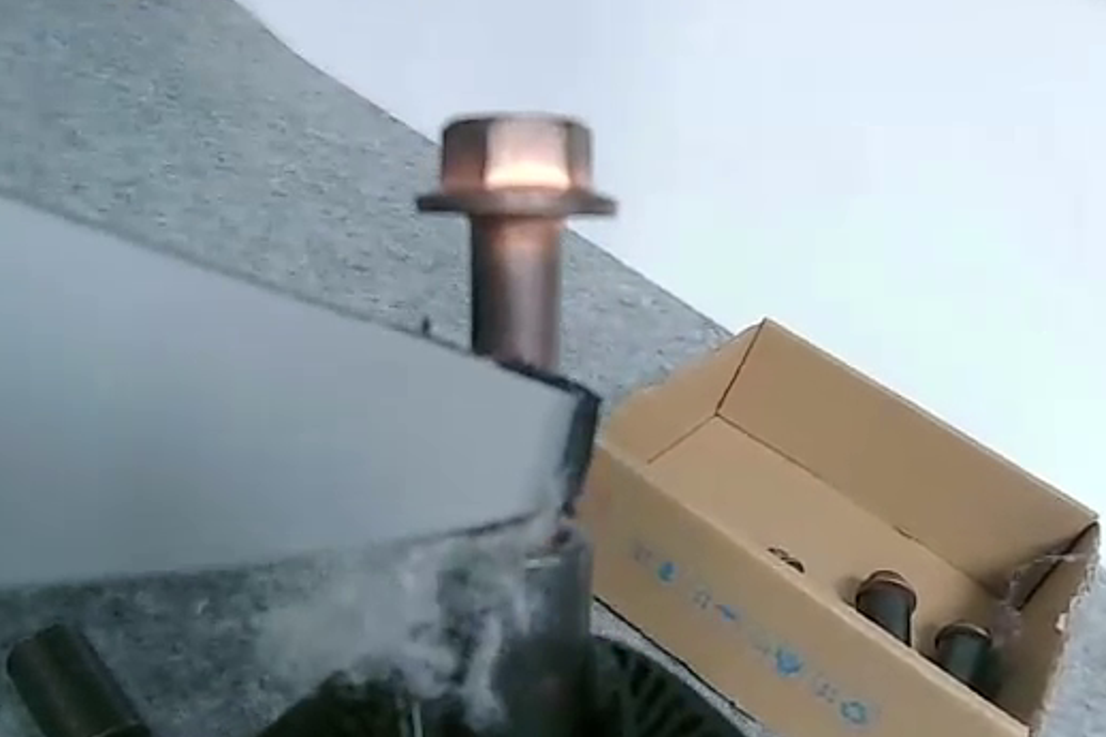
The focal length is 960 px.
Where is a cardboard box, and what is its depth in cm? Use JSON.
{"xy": [767, 447], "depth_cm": 41.8}
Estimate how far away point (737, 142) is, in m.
0.475
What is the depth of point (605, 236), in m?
0.537
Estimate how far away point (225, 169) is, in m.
0.470
